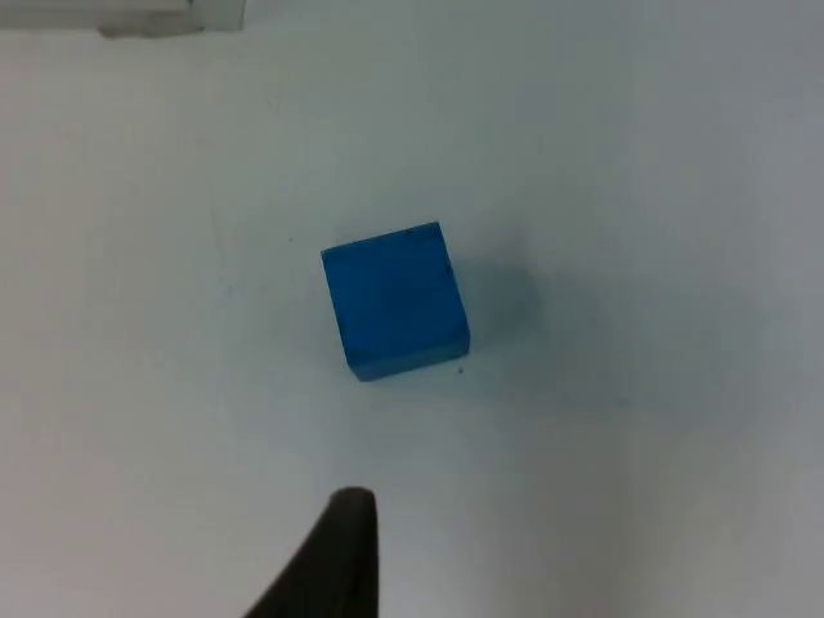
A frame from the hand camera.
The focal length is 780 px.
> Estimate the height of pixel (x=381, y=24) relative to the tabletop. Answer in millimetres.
Measured up from the tabletop, pixel (x=381, y=24) is at 0 millimeters.
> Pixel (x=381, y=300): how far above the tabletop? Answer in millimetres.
Pixel (x=381, y=300) is 49 millimeters above the tabletop.
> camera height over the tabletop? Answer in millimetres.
The lens's height over the tabletop is 341 millimeters.
